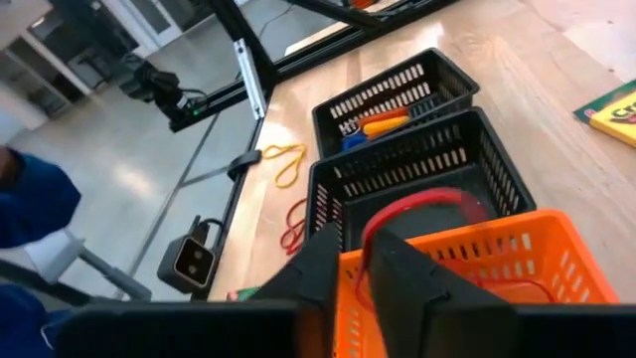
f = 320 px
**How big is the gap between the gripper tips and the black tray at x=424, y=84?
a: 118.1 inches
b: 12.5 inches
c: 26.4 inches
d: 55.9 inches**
b: 12.5 inches

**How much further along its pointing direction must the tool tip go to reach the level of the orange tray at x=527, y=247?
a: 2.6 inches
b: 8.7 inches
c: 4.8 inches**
a: 2.6 inches

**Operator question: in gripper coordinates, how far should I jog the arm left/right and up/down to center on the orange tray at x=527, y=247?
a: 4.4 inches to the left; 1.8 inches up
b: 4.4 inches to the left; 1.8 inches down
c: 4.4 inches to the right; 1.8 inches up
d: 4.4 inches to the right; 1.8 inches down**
d: 4.4 inches to the right; 1.8 inches down

